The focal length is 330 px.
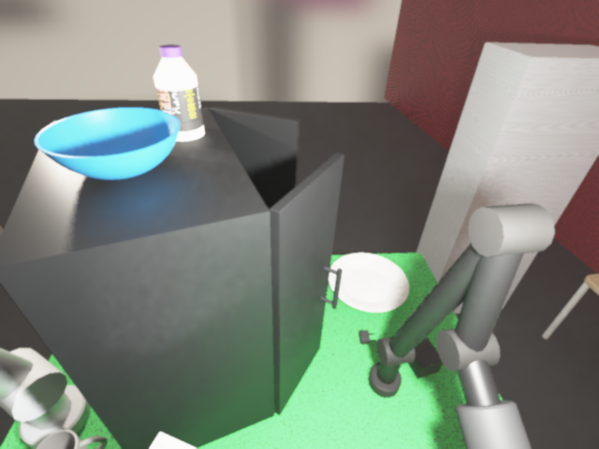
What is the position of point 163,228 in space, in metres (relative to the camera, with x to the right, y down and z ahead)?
(-0.146, 0.004, 0.358)

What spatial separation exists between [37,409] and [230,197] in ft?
1.786

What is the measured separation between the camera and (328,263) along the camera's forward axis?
2.132ft

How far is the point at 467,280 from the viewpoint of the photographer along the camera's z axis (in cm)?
42.4

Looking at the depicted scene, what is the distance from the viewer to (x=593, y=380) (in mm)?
1666

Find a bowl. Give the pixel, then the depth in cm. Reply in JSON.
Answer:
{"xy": [110, 140], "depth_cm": 49.4}

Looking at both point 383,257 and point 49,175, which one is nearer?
point 49,175

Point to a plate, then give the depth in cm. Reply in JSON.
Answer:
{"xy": [371, 282], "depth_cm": 102.2}

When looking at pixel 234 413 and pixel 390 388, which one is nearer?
pixel 234 413

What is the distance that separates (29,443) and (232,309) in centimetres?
53.5

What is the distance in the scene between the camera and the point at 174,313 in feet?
1.395

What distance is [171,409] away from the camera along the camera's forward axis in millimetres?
546

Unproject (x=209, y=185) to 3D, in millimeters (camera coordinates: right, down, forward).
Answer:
(-117, -50, 432)

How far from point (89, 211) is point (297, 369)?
516 millimetres

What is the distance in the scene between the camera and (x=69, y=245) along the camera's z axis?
33.2cm

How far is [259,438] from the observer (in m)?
0.677

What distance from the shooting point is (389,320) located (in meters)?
0.919

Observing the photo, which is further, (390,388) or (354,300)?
(354,300)

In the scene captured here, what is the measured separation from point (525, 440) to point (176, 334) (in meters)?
0.450

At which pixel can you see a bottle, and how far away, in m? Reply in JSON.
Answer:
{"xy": [179, 92], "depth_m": 0.495}
